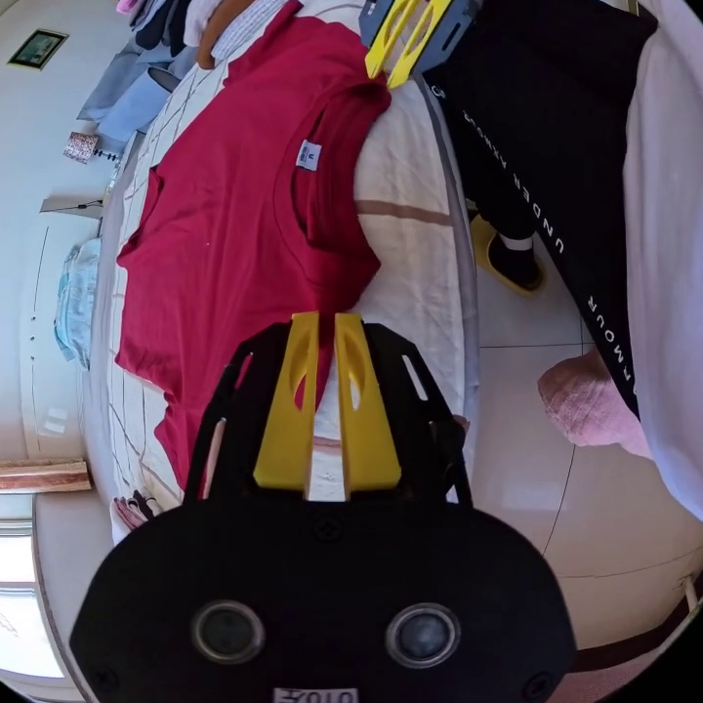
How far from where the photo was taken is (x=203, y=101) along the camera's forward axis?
1.149 feet

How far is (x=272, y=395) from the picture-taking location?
84mm

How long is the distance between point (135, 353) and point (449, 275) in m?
0.56

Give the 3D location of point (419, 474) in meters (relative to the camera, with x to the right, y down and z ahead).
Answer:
(0.018, 0.032, 0.068)

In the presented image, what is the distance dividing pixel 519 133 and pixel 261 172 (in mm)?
254

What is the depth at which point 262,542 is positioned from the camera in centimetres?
4.7

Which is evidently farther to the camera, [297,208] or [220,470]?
[297,208]

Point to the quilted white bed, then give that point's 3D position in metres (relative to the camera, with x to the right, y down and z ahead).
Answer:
[421, 261], at (0.054, -0.067, 0.198)

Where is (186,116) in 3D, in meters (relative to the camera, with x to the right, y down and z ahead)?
(-0.358, -0.521, 0.393)

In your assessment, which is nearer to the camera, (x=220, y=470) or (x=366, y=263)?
(x=220, y=470)

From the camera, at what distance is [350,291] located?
0.19m

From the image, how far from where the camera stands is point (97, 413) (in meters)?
0.91

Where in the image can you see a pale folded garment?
(78,301)

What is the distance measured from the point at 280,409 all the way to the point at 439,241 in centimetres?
18.6

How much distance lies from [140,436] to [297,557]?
1.990 ft

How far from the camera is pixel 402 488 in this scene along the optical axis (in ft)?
0.22

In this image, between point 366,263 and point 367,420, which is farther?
point 366,263

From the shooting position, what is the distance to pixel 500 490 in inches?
24.20

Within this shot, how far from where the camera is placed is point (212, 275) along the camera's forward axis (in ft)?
0.87
